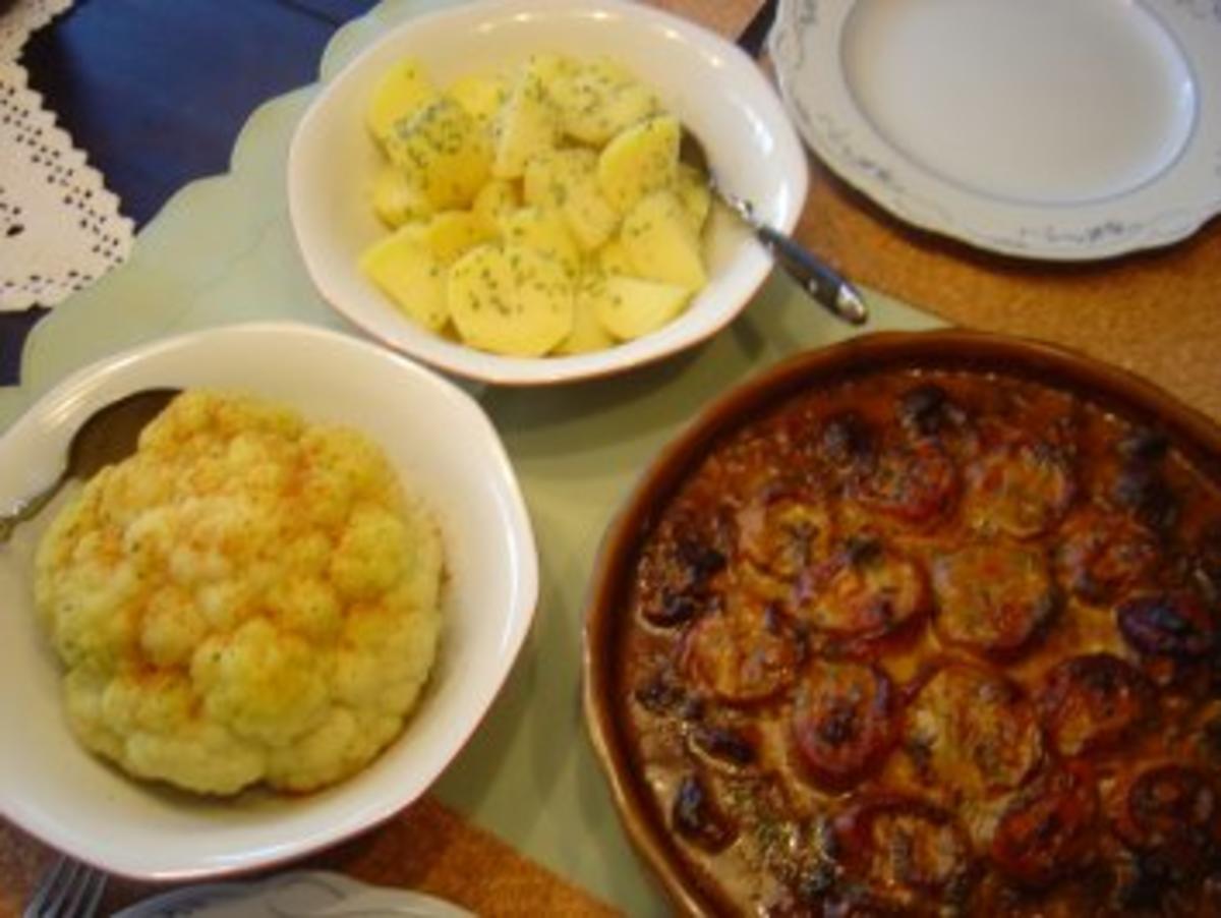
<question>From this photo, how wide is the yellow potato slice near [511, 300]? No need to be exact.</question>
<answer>0.05 m</answer>
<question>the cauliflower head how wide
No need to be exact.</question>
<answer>0.16 m</answer>
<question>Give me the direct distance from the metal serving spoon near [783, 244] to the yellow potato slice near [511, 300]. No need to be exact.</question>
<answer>0.12 m</answer>
